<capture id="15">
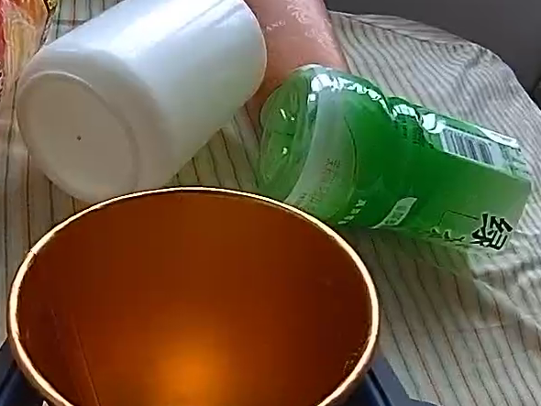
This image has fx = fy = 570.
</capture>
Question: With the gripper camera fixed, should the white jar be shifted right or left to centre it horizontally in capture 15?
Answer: right

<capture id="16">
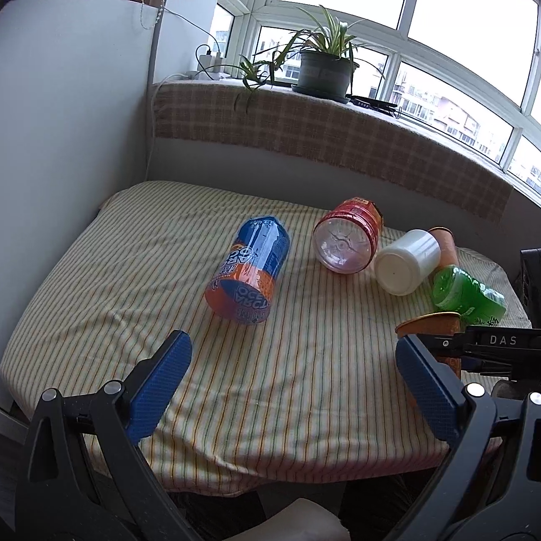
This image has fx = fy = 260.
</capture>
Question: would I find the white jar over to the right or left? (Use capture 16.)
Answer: right

